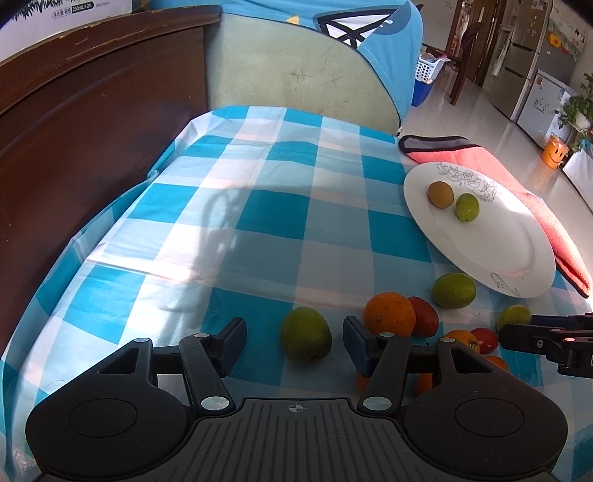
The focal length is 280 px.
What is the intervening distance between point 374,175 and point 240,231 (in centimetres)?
17.2

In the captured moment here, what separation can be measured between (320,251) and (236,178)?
0.123 meters

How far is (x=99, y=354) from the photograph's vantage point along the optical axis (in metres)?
0.142

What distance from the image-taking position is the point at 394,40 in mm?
277

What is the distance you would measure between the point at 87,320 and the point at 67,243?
0.232 ft

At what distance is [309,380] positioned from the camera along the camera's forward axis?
15.2cm

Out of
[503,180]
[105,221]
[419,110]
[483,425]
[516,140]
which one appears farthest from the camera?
[516,140]

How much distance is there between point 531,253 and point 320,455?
321mm

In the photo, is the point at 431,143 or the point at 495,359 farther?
the point at 431,143

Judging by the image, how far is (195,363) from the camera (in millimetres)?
79

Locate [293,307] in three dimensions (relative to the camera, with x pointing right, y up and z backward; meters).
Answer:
(-0.003, -0.034, -0.181)

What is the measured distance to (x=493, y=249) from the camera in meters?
0.231

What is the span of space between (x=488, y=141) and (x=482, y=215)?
1687mm

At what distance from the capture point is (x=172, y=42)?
22.2 cm

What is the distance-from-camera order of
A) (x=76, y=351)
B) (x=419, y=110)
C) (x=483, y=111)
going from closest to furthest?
(x=76, y=351), (x=419, y=110), (x=483, y=111)

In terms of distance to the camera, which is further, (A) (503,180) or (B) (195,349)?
(A) (503,180)

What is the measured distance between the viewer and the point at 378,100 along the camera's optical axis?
353mm

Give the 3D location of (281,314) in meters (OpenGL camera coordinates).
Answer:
(-0.011, -0.038, -0.177)

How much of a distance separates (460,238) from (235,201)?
0.715 feet

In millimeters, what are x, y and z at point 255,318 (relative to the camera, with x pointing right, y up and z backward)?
(-27, -40, -174)

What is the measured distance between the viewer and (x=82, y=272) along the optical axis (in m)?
0.179

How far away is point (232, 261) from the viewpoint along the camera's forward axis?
20.1 centimetres

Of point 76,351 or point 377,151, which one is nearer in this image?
point 76,351
